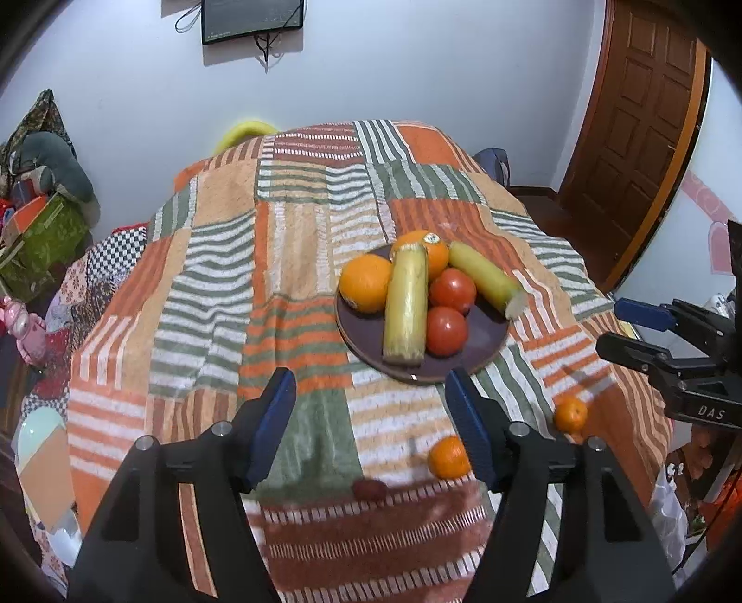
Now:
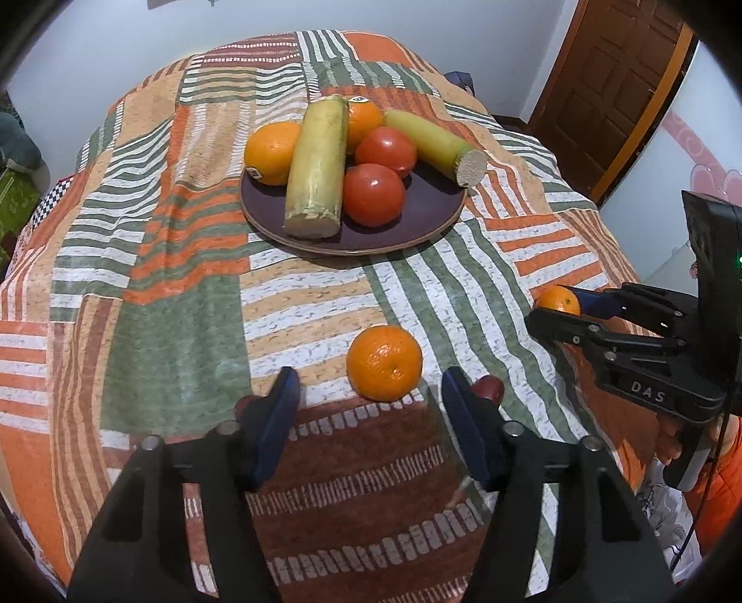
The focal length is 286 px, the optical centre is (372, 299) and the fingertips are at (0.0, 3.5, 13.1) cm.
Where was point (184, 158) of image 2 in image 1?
[276, 267]
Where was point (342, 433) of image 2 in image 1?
[424, 500]
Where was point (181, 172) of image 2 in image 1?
[277, 284]
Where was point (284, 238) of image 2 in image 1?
[380, 364]
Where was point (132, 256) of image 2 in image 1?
[238, 355]
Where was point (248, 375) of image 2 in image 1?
[358, 464]
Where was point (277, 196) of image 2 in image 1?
[368, 321]
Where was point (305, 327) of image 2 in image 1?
[399, 431]
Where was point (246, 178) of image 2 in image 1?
[340, 301]
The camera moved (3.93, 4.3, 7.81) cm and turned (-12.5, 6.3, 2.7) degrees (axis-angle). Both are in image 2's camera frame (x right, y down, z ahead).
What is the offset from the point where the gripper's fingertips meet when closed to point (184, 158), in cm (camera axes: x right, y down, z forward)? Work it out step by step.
Match in image 1: (276, 267)
Lens distortion: too large to triangulate
Depth by eye: about 21.3 cm
Right of the camera: about -18.7 cm
Down from the camera: about -14.0 cm
From the fingertips = (right, down, depth) - fingertips = (-18.7, -14.0, 21.3) - (0.0, 3.5, 13.1) = (-18.7, -17.5, 8.2) cm
Would the fingertips close on that exact spot? no
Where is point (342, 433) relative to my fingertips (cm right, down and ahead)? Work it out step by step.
Match in image 1: (424, 500)
Lens distortion: too large to triangulate
Depth by eye: about 12.9 cm
Right of the camera: about -1.5 cm
Down from the camera: about 6.6 cm
From the fingertips = (right, down, depth) - fingertips = (-1.5, 6.6, 12.9) - (0.0, 3.5, 13.1) = (-1.5, 3.1, -0.2) cm
Would the fingertips close on that exact spot? no
